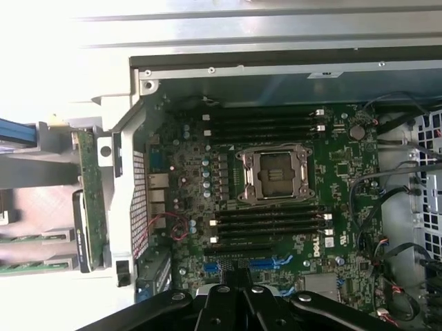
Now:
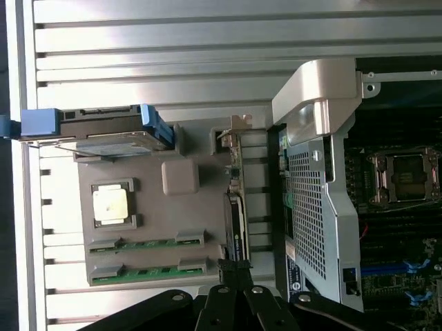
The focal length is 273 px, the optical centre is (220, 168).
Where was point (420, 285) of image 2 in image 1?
[290, 280]
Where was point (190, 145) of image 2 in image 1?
[66, 142]
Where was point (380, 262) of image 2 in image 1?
[249, 258]
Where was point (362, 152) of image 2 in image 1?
[232, 149]
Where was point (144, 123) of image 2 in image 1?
out of view
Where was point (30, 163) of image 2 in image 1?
out of view
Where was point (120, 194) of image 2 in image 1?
out of view
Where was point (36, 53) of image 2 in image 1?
out of view
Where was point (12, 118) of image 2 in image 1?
out of view
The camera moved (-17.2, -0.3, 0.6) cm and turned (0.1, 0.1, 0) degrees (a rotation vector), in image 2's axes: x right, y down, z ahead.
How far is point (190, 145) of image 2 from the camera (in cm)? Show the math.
Same point in image 1: (66, 142)
Lens distortion: small
With the camera's turn undone = (66, 142) rotated by (-0.1, -0.1, 0) degrees = (65, 142)
Shift in x = 65 - 190 = -125 px
Pixels from centre = 65 - 220 = -155 px
Depth = (focal length × move right - pixels from centre × move ahead) / shift = (273 × (-17.2) - (-155) × 0.6) / (-125) = (-4695.6 - (-93)) / (-125) = -4602.6 / (-125) = 36.8 cm
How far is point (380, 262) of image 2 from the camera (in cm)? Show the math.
Same point in image 1: (249, 258)
Lens distortion: small
With the camera's turn undone = (249, 258) rotated by (-0.1, -0.1, 0) degrees = (249, 259)
Shift in x = 249 - 380 = -131 px
Pixels from centre = 249 - 220 = 29 px
Depth = (focal length × move right - pixels from centre × move ahead) / shift = (273 × (-17.2) - 29 × 0.6) / (-131) = (-4695.6 - 17.4) / (-131) = -4713 / (-131) = 36.0 cm
